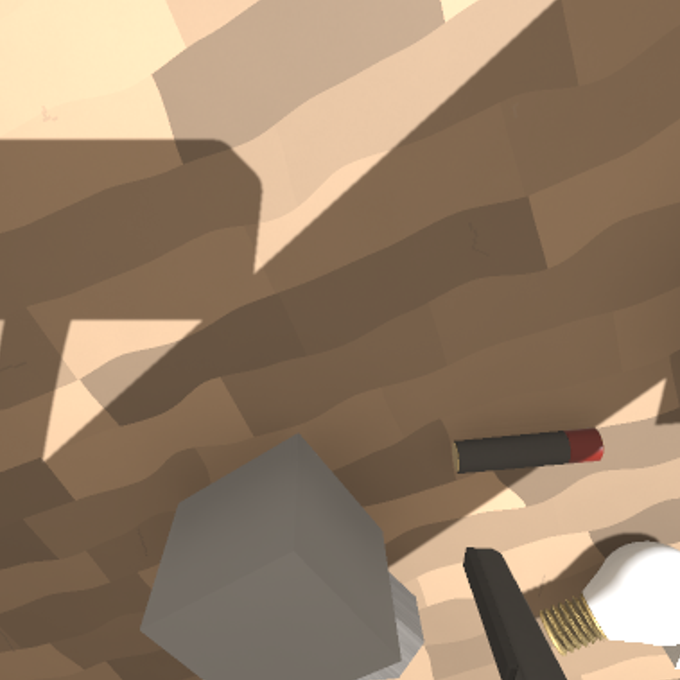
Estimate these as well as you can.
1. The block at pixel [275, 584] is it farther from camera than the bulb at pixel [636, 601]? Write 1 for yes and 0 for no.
0
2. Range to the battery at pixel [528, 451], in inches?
Approximately 7.0 in
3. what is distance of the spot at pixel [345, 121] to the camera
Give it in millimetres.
Approximately 145 mm
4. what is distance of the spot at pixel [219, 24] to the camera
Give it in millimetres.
Approximately 135 mm
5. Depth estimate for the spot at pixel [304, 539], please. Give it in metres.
Approximately 0.144 m
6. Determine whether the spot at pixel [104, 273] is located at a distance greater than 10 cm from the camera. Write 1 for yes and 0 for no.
1
